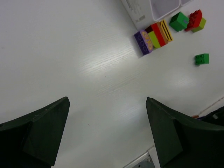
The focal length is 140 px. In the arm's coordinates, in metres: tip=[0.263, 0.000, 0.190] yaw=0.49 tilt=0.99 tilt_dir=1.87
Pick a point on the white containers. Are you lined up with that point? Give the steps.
White containers: pixel (139, 12)
Spot straight below the gripper: (88, 98)
Offset right in the picture ≈ 0.114 m
Offset up in the picture ≈ 0.207 m
Picture right, in the arm's axes = (cos(yaw), sin(yaw)) = (cos(0.49), sin(0.49)) = (0.882, 0.471)
Picture up, in the arm's axes = (-sin(yaw), cos(yaw)) = (-0.471, 0.882)
Move = offset right · picture right + offset up · picture up = 0.114 · (0.882, 0.471) + 0.207 · (-0.471, 0.882) = (0.003, 0.236) m
New position = tip + move = (0.263, 0.000) + (0.003, 0.236) = (0.266, 0.236) m
Length of the move = √(0.003² + 0.236²) = 0.236 m
Lined up (within 0.02 m)? 0.236 ≥ 0.02, so no
